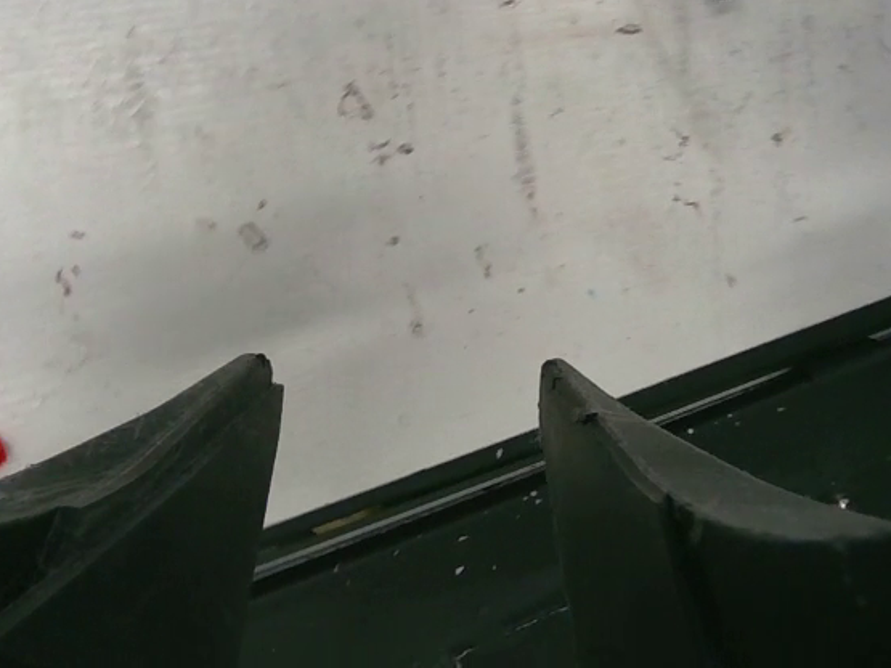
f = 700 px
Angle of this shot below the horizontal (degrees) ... 64°
